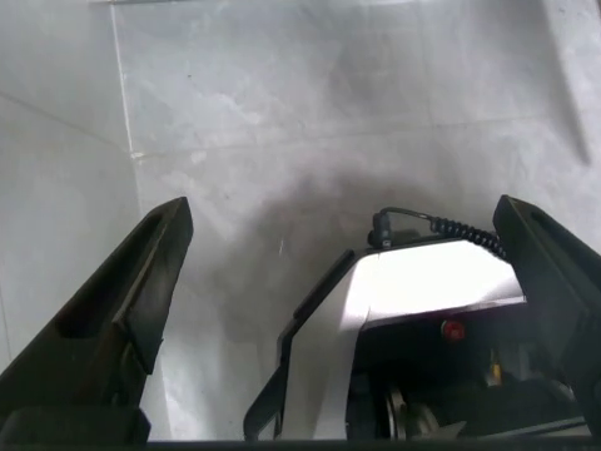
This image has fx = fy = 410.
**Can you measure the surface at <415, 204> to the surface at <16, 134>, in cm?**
60.9

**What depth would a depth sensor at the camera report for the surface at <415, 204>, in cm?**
76.1

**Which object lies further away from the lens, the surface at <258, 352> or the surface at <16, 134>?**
surface at <258, 352>

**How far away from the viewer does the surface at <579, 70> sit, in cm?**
77.4

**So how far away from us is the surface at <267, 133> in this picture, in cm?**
72.6

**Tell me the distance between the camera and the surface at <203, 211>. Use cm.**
73.0

